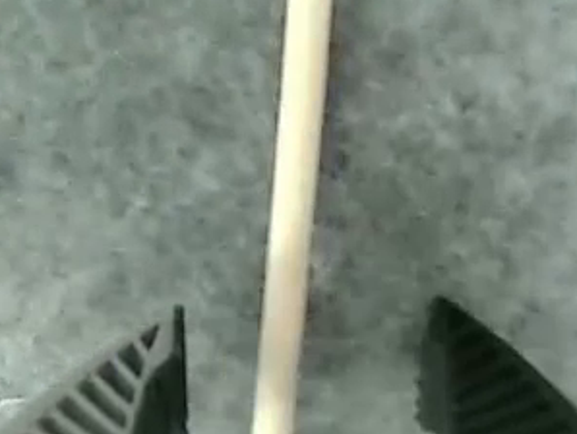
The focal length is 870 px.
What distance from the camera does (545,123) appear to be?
0.125 meters

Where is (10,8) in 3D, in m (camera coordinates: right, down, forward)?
(-0.041, -0.031, 0.128)

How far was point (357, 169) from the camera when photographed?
5.07 inches

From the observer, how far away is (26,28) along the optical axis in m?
0.128

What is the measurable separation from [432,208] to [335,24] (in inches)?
1.19

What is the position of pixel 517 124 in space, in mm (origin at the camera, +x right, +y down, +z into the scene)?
(33, -13, 125)

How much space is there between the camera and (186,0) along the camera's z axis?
0.411 feet

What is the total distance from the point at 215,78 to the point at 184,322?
38mm

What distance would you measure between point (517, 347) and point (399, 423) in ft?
0.070

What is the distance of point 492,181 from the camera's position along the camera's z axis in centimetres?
12.7

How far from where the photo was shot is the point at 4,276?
0.136m

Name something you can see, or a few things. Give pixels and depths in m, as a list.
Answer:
- loose chopstick [297, 117]: 0.127 m

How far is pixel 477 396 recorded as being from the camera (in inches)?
4.20

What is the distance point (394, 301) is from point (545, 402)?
0.106 feet

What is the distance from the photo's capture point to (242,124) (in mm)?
128
